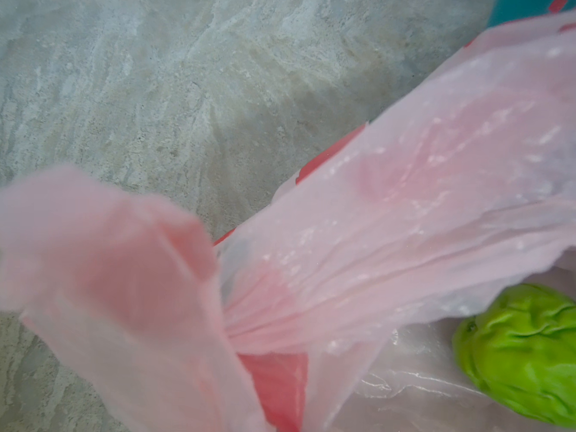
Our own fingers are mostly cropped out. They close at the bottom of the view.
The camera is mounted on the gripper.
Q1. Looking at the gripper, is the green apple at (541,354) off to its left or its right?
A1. right

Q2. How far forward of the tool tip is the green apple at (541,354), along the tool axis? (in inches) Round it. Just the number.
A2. 2

